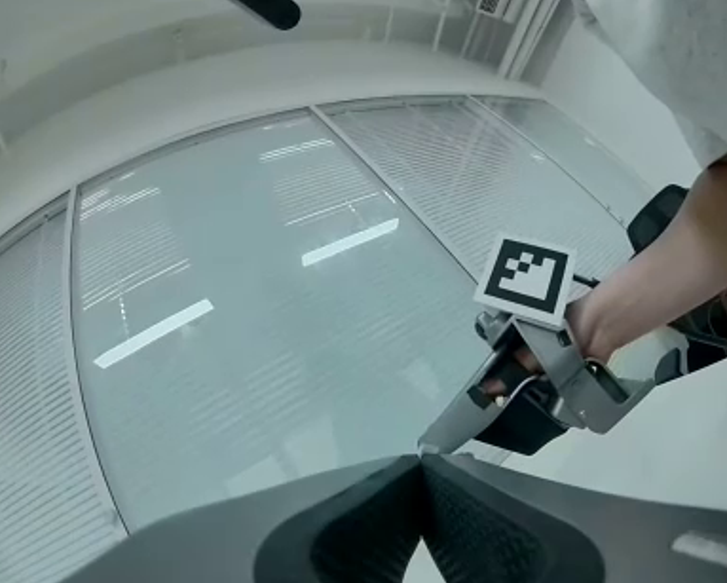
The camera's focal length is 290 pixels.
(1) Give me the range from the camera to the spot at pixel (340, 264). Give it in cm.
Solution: 79.3 centimetres
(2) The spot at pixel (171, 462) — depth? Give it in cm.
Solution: 51.5 centimetres
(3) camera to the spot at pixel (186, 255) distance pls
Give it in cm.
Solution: 78.3 centimetres
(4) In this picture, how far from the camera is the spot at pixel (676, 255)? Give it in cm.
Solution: 13.5 centimetres
